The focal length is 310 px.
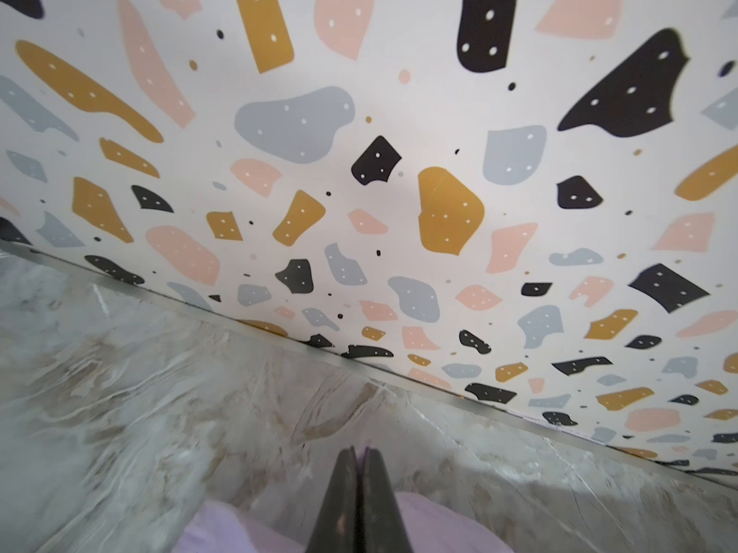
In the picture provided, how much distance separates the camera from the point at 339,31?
137 millimetres

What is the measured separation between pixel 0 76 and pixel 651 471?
2.168 feet

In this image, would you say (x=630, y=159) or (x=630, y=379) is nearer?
(x=630, y=159)

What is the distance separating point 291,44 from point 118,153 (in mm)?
133

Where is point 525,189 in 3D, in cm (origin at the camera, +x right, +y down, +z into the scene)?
(8.6, -4.4, 17.7)

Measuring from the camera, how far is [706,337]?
242 mm

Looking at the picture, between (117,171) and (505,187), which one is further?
(117,171)

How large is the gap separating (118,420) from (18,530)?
0.07 meters

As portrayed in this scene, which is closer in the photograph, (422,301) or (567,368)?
(422,301)

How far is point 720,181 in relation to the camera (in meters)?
0.16

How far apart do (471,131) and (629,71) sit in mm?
62

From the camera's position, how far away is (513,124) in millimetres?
154

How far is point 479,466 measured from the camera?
29.9 centimetres

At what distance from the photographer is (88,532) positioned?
0.609ft

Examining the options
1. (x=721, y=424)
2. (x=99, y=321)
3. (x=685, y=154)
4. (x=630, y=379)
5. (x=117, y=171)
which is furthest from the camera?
(x=721, y=424)

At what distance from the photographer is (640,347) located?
0.857 feet

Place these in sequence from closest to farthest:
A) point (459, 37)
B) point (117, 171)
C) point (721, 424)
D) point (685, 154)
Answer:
point (459, 37)
point (685, 154)
point (117, 171)
point (721, 424)

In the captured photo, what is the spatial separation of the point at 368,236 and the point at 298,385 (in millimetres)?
149

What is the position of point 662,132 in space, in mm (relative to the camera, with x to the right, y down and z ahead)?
(134, -61, 148)

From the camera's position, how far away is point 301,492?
0.24 metres

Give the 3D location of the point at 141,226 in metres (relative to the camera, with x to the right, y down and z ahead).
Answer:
(-0.173, -0.035, 0.237)

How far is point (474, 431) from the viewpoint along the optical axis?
1.048 ft

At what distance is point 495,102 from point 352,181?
3.22 inches
